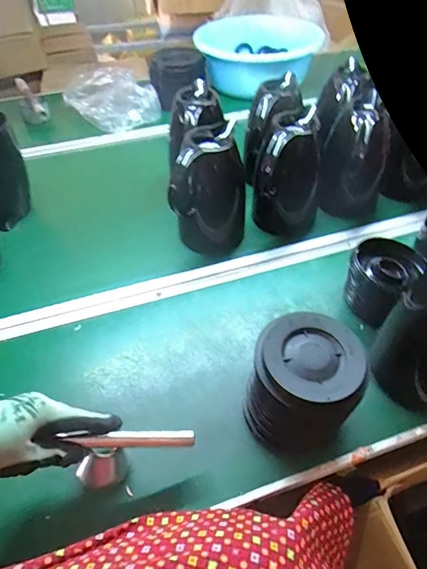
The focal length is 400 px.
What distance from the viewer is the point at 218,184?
747mm

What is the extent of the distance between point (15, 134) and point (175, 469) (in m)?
1.017

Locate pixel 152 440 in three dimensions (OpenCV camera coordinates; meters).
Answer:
(-0.069, 0.178, 0.453)

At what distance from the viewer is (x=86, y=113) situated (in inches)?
43.54

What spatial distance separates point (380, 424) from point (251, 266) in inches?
12.89

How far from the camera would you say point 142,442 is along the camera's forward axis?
45.0cm

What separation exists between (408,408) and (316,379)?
0.202 meters

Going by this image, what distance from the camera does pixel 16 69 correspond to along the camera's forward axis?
1.578m

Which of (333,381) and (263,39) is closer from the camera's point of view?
(333,381)

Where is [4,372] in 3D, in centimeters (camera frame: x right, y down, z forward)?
(-30.8, 13.0, 58.5)

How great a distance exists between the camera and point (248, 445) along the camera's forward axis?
503 mm

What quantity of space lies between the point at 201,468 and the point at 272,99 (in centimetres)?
63.9

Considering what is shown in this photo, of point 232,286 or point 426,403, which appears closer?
point 426,403

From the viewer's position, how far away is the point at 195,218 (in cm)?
71.6

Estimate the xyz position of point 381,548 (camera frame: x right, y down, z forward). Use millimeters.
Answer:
(203, 318, 480)

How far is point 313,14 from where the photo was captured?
5.330 ft

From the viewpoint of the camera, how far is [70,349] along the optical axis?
2.006 feet

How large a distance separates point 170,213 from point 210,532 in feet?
2.430

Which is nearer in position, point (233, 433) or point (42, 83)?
point (233, 433)

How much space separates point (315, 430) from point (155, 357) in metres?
0.248

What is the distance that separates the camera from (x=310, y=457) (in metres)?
0.488

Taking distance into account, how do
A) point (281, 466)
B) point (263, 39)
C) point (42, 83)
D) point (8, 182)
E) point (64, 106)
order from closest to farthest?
point (281, 466) → point (8, 182) → point (64, 106) → point (263, 39) → point (42, 83)

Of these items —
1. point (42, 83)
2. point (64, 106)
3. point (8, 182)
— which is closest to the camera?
point (8, 182)
